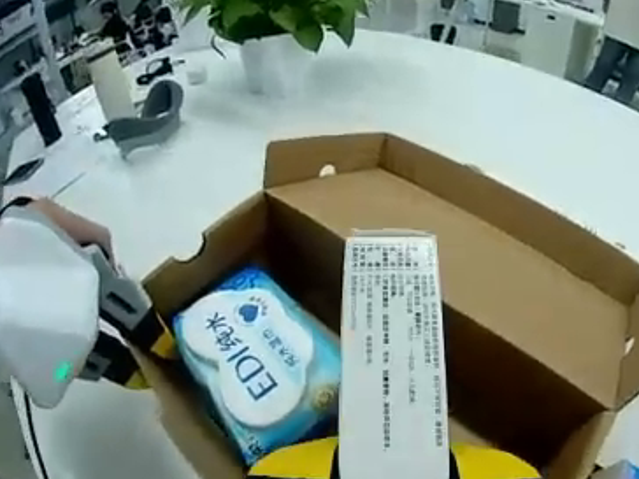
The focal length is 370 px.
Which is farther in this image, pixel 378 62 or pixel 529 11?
pixel 529 11

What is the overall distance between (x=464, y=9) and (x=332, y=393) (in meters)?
4.679

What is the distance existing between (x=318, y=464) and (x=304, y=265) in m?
0.218

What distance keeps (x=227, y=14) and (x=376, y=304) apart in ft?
1.942

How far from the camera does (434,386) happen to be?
0.084 metres

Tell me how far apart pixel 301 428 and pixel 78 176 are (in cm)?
67.0

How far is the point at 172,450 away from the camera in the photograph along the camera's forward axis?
0.787ft

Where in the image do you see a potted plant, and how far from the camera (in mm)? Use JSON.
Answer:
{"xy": [276, 7], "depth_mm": 547}

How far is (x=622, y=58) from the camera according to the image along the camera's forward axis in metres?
1.603

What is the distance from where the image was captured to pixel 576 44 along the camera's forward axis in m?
2.036

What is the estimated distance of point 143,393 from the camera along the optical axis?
27.9 centimetres

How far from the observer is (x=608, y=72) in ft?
5.655

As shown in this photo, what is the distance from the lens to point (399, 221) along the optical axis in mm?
282

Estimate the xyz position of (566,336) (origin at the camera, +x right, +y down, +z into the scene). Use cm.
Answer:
(15.0, 5.7, 18.5)

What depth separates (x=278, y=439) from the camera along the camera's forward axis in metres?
0.199

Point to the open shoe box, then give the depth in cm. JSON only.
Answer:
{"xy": [495, 288], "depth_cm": 21.9}

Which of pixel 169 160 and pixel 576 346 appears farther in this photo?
pixel 169 160

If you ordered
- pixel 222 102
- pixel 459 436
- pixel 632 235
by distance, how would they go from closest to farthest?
pixel 459 436, pixel 632 235, pixel 222 102

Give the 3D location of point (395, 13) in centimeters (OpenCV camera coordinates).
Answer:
(86.5, -303.8, 418.4)

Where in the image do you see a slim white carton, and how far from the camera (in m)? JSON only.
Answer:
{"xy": [394, 411], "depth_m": 0.083}
